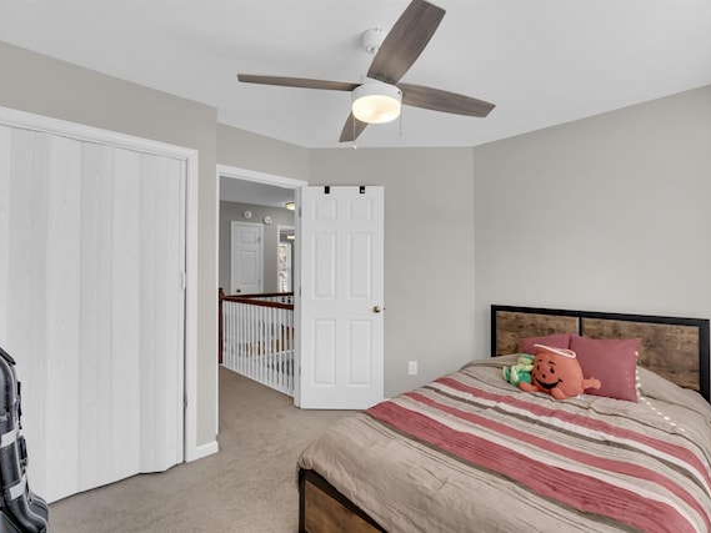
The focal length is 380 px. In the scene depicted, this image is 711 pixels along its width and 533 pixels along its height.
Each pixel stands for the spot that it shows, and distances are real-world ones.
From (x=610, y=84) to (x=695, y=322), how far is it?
1.62 m

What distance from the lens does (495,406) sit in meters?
2.01

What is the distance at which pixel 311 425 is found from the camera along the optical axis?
3.22 m

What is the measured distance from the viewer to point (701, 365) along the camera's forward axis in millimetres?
2314

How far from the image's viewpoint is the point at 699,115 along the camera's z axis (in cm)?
237

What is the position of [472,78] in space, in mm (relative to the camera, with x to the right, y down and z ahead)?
(728, -1166, 2300)

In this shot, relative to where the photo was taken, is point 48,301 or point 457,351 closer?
point 48,301

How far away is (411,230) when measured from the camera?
3628mm

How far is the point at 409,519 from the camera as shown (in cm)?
135

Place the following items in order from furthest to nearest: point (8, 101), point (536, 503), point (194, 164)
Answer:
1. point (194, 164)
2. point (8, 101)
3. point (536, 503)

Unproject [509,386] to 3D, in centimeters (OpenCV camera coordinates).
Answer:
(98, 77, 237)

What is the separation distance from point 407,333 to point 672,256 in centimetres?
212

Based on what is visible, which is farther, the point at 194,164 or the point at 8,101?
the point at 194,164

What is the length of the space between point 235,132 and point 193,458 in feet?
8.26

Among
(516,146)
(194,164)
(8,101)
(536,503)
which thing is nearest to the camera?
(536,503)

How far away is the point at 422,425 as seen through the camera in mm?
1789

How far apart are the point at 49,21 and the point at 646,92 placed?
3.47 meters

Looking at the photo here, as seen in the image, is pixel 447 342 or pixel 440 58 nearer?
pixel 440 58

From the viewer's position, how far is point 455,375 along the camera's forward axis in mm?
2612

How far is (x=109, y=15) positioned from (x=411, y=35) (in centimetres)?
145

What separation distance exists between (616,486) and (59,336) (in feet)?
9.08

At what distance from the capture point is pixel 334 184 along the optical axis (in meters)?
3.71

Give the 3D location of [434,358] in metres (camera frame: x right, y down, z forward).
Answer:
(0.76, 0.88, 3.57)
